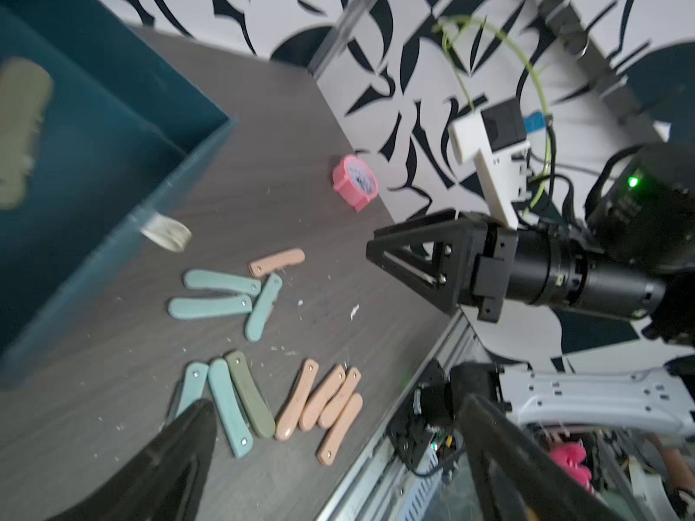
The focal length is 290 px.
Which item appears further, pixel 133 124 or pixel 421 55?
pixel 421 55

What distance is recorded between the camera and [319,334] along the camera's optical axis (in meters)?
0.45

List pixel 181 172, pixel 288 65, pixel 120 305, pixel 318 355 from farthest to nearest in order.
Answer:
pixel 288 65, pixel 318 355, pixel 120 305, pixel 181 172

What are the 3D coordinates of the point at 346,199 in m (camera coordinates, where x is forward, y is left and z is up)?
(0.635, 0.003, 0.126)

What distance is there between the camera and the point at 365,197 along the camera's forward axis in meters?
0.63

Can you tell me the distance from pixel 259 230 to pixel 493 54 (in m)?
0.56

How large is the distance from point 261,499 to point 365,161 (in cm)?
71.4

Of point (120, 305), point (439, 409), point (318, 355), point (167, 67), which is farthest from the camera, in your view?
point (439, 409)

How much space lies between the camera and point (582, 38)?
0.49 m

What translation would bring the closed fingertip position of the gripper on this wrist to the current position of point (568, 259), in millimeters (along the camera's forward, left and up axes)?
(118, -160, 48)

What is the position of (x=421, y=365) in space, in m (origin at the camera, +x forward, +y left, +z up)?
(0.588, -0.145, -0.192)

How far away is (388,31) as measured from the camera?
2.235 feet

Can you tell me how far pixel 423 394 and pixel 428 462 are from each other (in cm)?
9.2

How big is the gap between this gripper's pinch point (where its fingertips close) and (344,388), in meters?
0.36

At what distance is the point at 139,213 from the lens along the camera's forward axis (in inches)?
5.42

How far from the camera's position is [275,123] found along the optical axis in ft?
1.95

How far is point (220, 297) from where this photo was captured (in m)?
0.37

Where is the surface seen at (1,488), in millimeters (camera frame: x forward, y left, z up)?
(205, 251, -155)

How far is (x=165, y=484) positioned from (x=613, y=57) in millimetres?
730

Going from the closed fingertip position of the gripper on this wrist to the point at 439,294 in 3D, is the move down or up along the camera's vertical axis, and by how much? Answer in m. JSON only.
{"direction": "up", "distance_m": 0.024}

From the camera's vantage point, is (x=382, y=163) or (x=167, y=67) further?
(x=382, y=163)

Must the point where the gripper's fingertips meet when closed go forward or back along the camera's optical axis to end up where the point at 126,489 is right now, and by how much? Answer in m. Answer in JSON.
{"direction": "back", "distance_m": 0.038}

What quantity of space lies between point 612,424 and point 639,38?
0.54 m

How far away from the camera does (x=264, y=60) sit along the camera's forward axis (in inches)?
25.98

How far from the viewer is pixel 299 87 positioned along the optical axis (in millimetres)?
717

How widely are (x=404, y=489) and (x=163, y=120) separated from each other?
1.715 ft

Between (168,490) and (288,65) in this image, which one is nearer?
(168,490)
